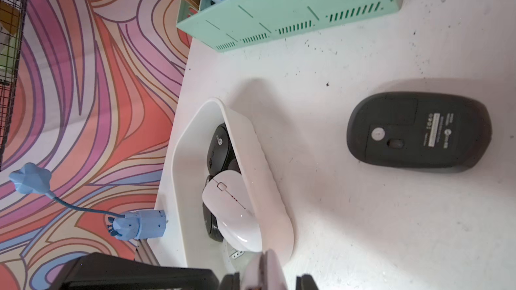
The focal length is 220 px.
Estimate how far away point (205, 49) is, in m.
0.494
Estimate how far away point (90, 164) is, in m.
0.517
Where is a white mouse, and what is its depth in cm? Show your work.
Pixel: (225, 194)
Edge pixels: (218, 174), (243, 250)
Apparent size = √((243 − 218)² + (250 − 174)²) = 80 px
Physical size ≈ 9.5 cm
Depth = focal length × physical size ÷ apparent size = 220 × 9.5 ÷ 80 = 26.1 cm
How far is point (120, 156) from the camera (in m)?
0.554
